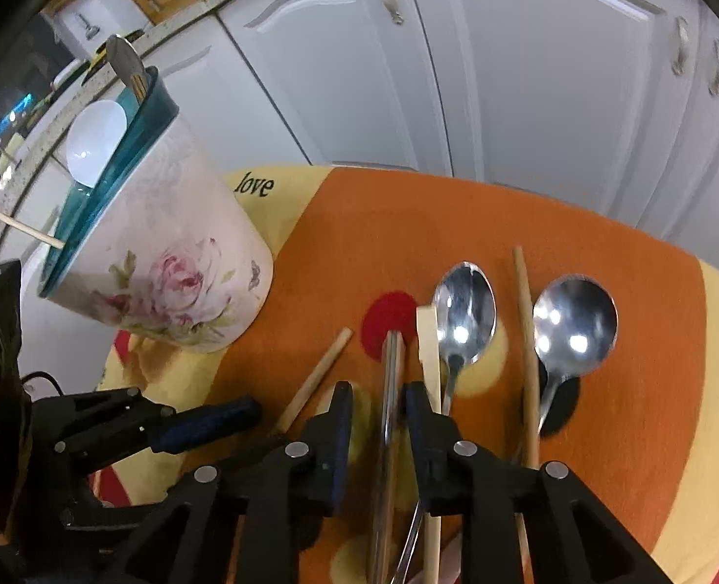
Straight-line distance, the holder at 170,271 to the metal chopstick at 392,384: 11 centimeters.
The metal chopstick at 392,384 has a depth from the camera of 12 centimeters.
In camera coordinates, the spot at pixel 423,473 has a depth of 7 centimeters.
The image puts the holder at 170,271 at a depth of 11 centimeters.
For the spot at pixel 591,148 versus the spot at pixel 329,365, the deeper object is the spot at pixel 591,148.
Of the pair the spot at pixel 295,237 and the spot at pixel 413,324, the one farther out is the spot at pixel 295,237.
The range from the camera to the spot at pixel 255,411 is 14 centimeters.
